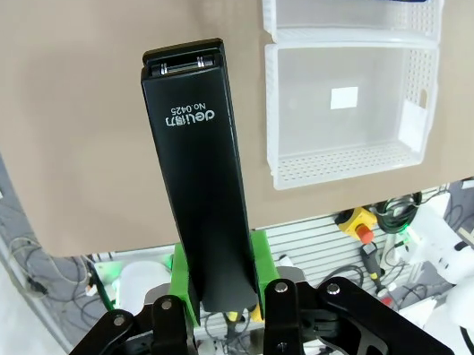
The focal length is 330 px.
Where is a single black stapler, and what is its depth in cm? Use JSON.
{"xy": [195, 186], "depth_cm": 11.2}
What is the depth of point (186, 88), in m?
0.10
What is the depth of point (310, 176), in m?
0.49
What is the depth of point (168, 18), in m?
0.41
